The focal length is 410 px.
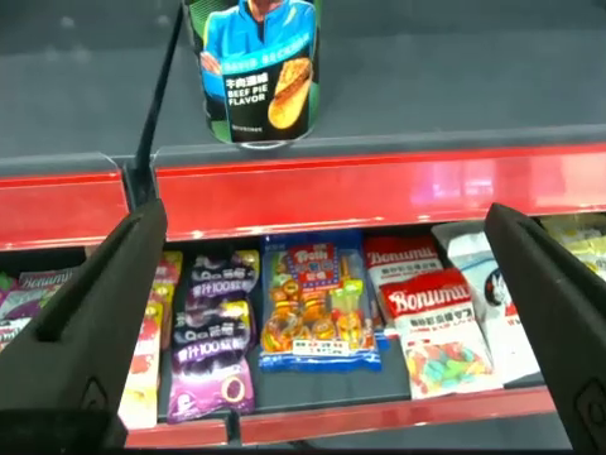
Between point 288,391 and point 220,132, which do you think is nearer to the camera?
point 220,132

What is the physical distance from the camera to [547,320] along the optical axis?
9.7 cm

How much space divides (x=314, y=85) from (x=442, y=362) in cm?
45.6

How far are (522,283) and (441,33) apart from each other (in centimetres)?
27.2

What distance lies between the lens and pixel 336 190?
0.224 meters

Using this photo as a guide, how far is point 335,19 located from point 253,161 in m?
0.189

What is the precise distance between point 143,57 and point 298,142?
15.6 centimetres

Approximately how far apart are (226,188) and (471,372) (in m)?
0.470

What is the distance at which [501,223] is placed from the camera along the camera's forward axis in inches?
4.72

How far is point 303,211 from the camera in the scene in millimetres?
226

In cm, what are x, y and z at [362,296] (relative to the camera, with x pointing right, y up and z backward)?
(8.5, -10.0, -60.0)

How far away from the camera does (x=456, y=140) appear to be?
0.738ft

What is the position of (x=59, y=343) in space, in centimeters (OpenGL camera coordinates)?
(-4.5, -2.1, -7.5)

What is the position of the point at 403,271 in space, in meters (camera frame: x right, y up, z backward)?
(0.152, -0.068, -0.637)

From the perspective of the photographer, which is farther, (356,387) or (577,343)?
(356,387)

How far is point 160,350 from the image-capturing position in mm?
565

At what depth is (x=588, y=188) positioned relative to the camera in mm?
237

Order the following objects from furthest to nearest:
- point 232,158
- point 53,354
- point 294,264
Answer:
point 294,264 → point 232,158 → point 53,354

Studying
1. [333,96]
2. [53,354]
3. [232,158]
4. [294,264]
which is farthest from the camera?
[294,264]

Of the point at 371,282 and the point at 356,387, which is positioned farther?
the point at 371,282

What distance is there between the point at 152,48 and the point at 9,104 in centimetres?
10.3

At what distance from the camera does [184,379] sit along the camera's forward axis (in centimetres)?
52.7

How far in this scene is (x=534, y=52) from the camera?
299 millimetres
